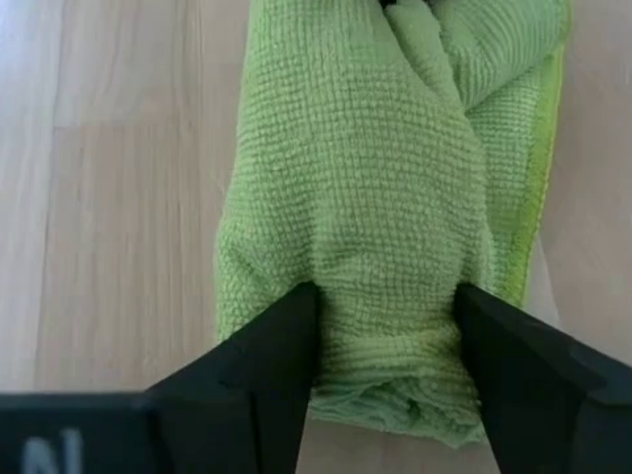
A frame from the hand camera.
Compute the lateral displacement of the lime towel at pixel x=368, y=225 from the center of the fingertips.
7 millimeters to the left
